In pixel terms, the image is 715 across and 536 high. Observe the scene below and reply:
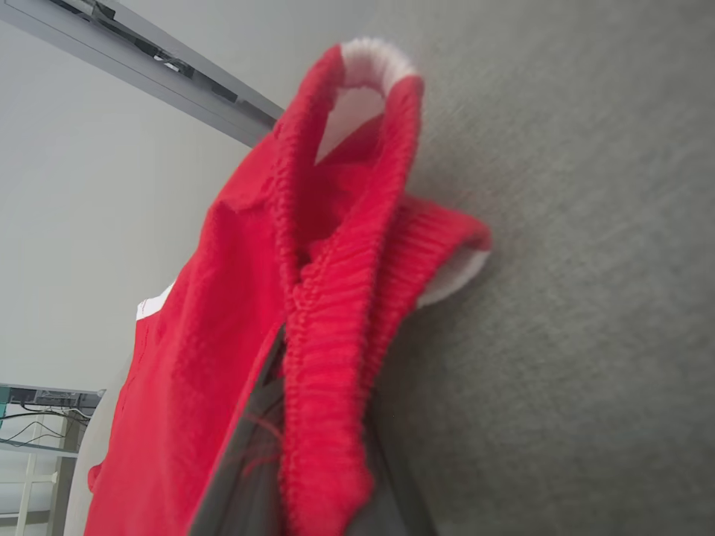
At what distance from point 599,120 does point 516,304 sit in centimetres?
4.4

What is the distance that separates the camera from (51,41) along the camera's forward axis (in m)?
0.370

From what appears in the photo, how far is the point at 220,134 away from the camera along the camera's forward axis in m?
0.508

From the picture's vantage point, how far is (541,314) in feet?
0.270

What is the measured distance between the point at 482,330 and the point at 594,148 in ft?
0.150

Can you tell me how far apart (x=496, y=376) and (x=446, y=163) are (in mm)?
64

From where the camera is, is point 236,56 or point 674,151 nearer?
point 674,151

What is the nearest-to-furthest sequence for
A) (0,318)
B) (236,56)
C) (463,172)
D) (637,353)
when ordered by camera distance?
(637,353)
(463,172)
(236,56)
(0,318)

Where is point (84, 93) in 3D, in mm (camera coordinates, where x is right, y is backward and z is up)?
(-330, -417, 214)

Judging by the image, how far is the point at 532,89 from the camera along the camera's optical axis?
4.05 inches

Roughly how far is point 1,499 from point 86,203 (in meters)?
1.945

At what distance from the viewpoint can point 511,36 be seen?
11.4 cm

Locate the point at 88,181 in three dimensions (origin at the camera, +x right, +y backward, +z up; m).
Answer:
(-0.393, -0.498, 0.129)

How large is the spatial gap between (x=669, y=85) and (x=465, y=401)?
76 mm

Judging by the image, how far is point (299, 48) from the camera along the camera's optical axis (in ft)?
1.505

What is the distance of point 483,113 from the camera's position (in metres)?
0.112

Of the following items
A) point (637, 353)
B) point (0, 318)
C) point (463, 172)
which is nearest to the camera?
point (637, 353)

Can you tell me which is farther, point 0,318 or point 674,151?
point 0,318

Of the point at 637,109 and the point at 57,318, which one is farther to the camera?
the point at 57,318

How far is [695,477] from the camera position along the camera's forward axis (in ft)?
0.190

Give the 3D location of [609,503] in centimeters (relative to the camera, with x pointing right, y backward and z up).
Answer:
(4.3, -6.4, -4.0)

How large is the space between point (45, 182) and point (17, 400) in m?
1.130

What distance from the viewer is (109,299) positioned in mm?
696
